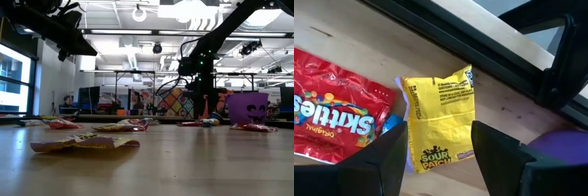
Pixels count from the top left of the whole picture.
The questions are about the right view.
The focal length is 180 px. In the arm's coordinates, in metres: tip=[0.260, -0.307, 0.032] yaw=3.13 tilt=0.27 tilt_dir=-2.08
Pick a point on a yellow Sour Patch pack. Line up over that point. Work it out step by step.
Yellow Sour Patch pack: pixel (439, 117)
Where the gripper would land: (436, 120)
Offset right in the image ≈ 0.002 m
Offset up in the image ≈ 0.002 m
Image right, in the arm's axes = (cos(yaw), sin(yaw)) = (cos(3.13), sin(3.13)) = (-1.000, 0.012)
Image up, in the arm's axes = (-sin(yaw), cos(yaw)) = (-0.012, -1.000)
Move = offset right · image right + offset up · image up = 0.002 · (-1.000, 0.012) + 0.002 · (-0.012, -1.000) = (-0.002, -0.002) m
Goal = tip + move = (0.260, -0.307) + (-0.002, -0.002) = (0.258, -0.309) m
Length of the move = √((-0.002)² + (-0.002)²) = 0.003 m
Already lined up (within 0.02 m)? 0.003 < 0.02, so yes
